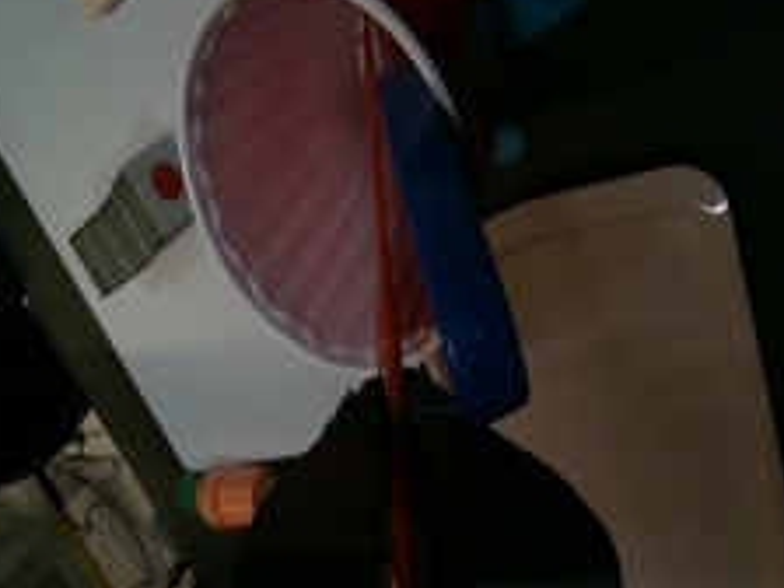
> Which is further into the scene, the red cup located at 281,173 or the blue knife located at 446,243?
the red cup
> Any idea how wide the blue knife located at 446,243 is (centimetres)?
about 1.4 centimetres
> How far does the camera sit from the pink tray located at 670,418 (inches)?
about 10.4 inches
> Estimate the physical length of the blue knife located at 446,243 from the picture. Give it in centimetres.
about 7.6 centimetres
